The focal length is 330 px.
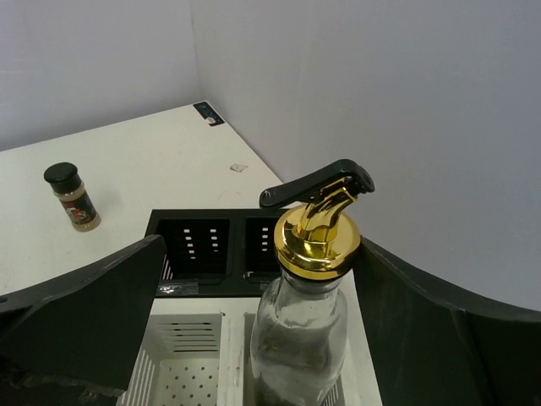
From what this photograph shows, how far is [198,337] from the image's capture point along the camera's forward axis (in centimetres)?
31.7

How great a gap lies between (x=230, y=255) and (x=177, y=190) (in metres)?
0.291

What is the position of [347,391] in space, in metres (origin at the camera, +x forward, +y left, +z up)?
(0.242, -0.057, -0.135)

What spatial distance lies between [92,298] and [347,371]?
0.705 feet

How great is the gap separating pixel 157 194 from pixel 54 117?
1.055 ft

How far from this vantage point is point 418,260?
382 mm

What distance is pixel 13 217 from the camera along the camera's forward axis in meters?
0.518

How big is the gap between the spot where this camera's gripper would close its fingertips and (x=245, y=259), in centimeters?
17.7

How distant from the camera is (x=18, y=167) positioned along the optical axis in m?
0.607

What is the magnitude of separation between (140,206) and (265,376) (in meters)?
0.424

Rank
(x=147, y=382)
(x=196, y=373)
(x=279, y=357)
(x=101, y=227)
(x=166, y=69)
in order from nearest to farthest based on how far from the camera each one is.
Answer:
(x=279, y=357), (x=147, y=382), (x=196, y=373), (x=101, y=227), (x=166, y=69)

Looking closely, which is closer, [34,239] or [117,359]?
[117,359]

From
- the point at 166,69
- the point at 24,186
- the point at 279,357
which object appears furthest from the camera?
the point at 166,69

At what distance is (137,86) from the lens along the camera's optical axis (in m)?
0.726

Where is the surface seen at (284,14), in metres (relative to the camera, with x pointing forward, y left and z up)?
(0.444, -0.018, 0.261)

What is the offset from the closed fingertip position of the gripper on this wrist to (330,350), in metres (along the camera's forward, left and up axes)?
(0.017, -0.036, -0.056)

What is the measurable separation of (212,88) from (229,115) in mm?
85

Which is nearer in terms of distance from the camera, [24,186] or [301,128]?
[301,128]

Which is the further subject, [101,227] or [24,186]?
[24,186]

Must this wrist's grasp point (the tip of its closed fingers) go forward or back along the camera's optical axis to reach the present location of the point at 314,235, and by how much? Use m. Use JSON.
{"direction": "back", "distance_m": 0.026}

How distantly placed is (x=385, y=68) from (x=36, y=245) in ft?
1.720

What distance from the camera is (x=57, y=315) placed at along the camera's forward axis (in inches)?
3.03

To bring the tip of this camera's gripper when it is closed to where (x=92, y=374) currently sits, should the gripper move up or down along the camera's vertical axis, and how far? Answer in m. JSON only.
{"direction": "down", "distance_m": 0.030}

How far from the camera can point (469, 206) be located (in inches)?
11.98

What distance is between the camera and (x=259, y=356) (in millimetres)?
187

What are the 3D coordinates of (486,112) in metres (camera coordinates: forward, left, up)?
(0.265, -0.174, 0.078)

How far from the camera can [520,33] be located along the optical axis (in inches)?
9.04
